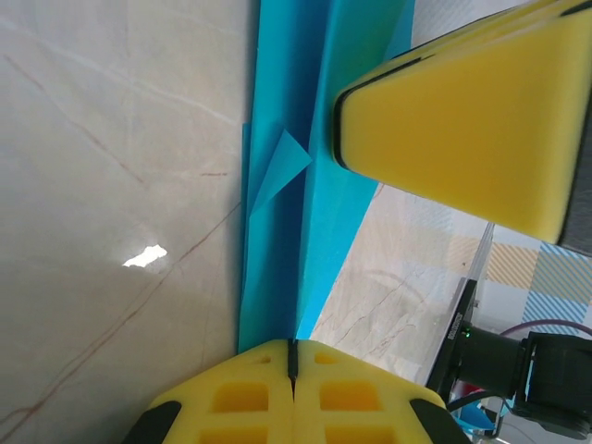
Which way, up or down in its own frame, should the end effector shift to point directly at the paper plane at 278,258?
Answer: up
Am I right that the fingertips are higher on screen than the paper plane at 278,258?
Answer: no
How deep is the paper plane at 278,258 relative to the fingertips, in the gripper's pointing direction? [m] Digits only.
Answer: 0.005
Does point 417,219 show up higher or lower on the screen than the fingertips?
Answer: higher
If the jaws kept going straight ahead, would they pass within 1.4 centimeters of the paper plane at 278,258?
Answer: no
